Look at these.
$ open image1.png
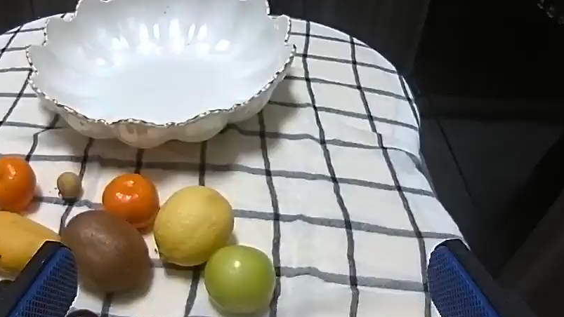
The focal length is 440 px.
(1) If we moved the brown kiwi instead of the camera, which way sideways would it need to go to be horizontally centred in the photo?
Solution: right
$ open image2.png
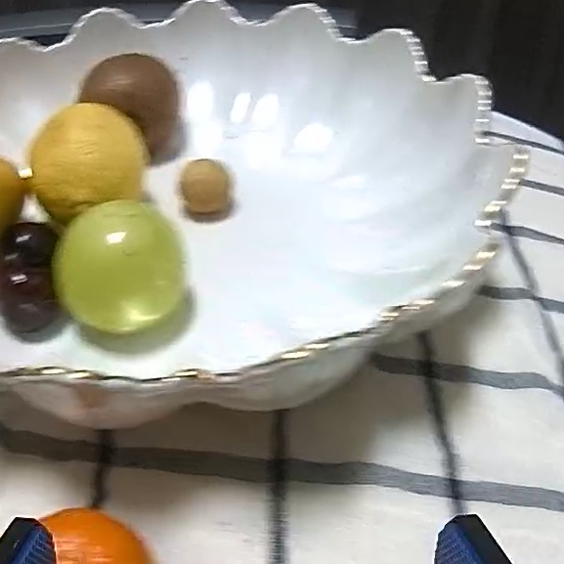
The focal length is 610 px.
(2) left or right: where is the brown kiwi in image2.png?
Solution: left
